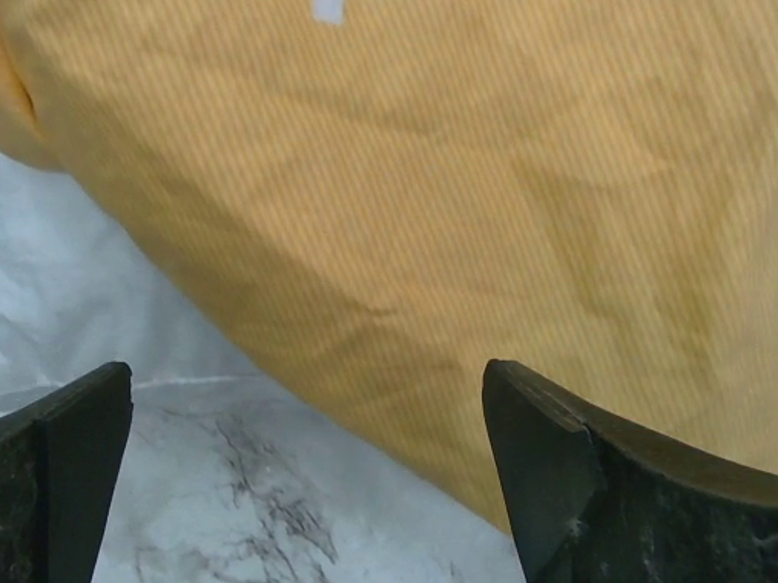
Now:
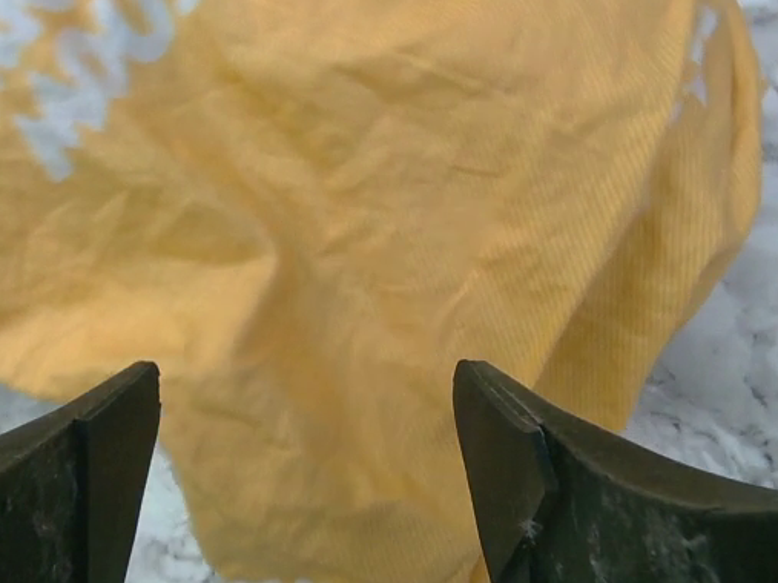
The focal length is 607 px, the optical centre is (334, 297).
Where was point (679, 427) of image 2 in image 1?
out of view
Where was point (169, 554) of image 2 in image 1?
[207, 569]
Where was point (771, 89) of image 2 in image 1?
out of view
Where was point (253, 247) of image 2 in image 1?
hidden
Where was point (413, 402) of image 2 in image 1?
hidden
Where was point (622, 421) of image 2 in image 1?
out of view
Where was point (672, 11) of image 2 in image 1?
out of view
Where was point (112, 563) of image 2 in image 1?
on the gripper
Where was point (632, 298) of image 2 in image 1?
hidden
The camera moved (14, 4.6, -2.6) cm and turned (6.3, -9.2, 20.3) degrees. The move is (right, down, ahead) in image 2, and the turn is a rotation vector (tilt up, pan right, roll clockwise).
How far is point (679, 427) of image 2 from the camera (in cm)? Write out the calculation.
Same point in image 1: out of view, so can't triangulate
Depth ≈ 29.5 cm
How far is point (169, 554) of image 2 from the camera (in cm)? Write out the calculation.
Same point in image 1: (207, 569)
Lens distortion: small
Without the rotation = (207, 569) rotated by (-6.3, 9.2, -20.3) degrees = (419, 662)
Shift in x = 419 - 169 = 250 px
Pixels from centre = 419 - 334 = 85 px
Depth = (focal length * move right - pixels from centre * move ahead) / shift = (607 * 14 - 85 * (-2.6)) / 250 = (8498 - (-221)) / 250 = 8719 / 250 = 34.9 cm
